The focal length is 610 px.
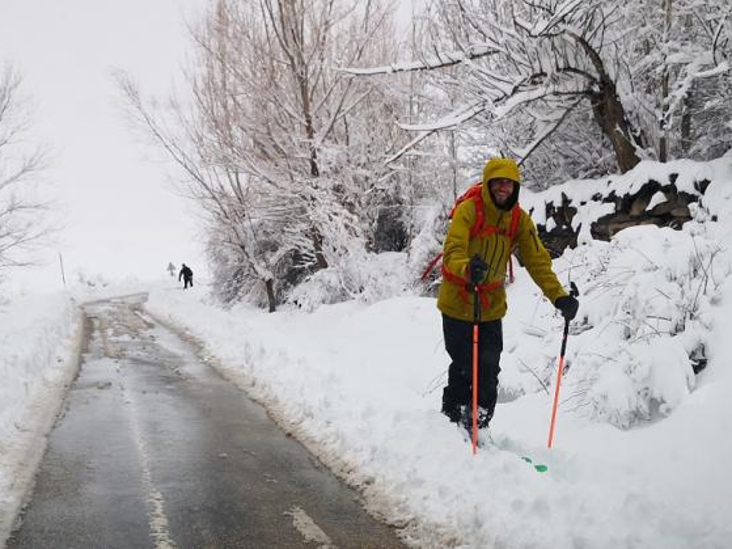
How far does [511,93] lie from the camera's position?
29.2 ft

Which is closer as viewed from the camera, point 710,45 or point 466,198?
point 466,198

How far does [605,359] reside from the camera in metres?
5.45

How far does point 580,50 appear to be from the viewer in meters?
8.98

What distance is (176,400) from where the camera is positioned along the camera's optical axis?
26.2 ft

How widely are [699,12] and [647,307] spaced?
5.24 metres

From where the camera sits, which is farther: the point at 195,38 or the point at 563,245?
the point at 195,38

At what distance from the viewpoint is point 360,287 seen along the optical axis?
1390 centimetres

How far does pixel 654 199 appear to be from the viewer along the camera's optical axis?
8.46 m

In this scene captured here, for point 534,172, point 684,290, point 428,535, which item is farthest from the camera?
point 534,172

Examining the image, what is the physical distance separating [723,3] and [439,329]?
18.5 ft

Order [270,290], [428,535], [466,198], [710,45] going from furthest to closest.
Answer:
[270,290]
[710,45]
[466,198]
[428,535]

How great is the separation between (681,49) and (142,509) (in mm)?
8668

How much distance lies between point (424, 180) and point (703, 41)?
22.5ft

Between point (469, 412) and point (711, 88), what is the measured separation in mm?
6897

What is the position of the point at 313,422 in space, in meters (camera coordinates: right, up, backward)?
(-0.56, -1.58, -6.52)

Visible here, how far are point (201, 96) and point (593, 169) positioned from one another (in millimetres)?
9567

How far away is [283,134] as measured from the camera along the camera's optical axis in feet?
46.2

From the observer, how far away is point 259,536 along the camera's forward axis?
154 inches

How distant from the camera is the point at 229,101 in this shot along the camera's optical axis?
15.3 meters

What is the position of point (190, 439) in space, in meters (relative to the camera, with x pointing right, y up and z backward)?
(-1.78, -1.67, -6.14)

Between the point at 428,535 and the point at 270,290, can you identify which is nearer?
the point at 428,535

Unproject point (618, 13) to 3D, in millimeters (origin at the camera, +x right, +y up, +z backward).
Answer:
(3474, 3593, -8639)
